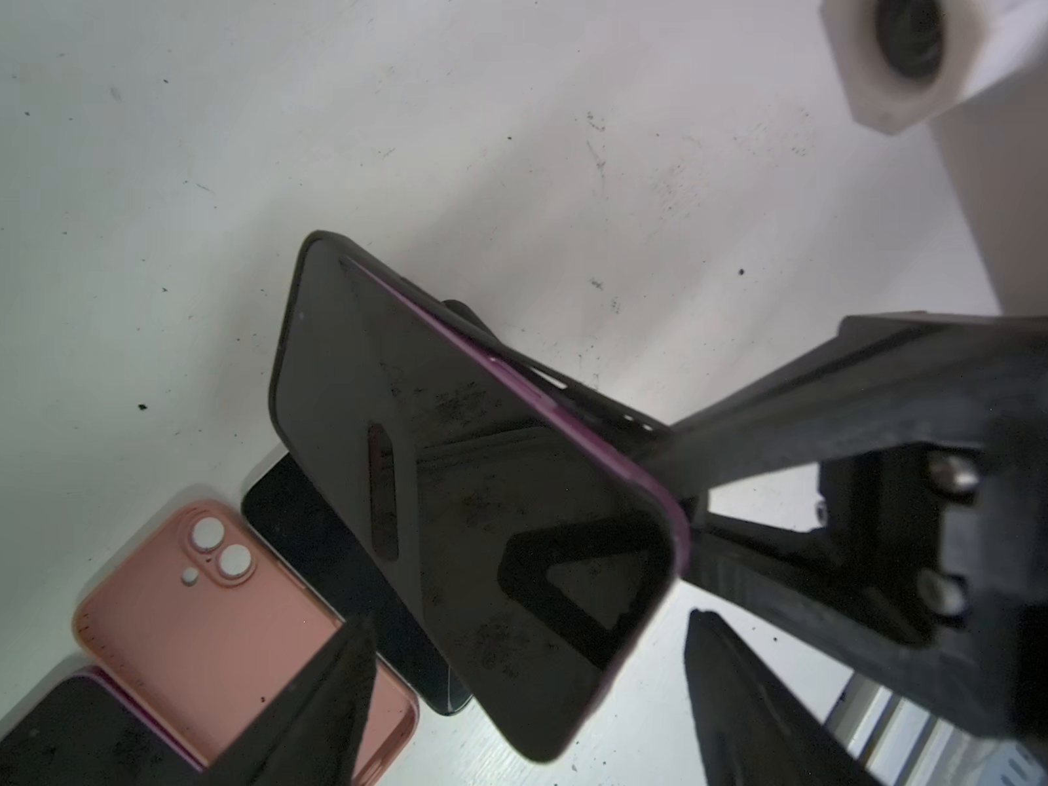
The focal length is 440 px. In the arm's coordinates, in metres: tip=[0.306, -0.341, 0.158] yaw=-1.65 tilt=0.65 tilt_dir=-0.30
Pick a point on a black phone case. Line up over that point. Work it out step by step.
Black phone case: at (288, 514)
Spot straight below the gripper: (523, 626)
Gap right in the picture ≈ -0.096 m
Gap up in the picture ≈ 0.015 m
Picture right, in the arm's axes = (cos(yaw), sin(yaw)) = (cos(-1.65), sin(-1.65)) = (-0.079, -0.997)
Picture up, in the arm's axes = (-sin(yaw), cos(yaw)) = (0.997, -0.079)
Move = gap right × picture right + gap up × picture up = -0.096 × (-0.079, -0.997) + 0.015 × (0.997, -0.079) = (0.023, 0.095) m
Goal = tip + move = (0.306, -0.341) + (0.023, 0.095) = (0.329, -0.246) m
Length of the move = √(0.023² + 0.095²) = 0.098 m
Already lined up (within 0.02 m)? 0.098 ≥ 0.02, so no
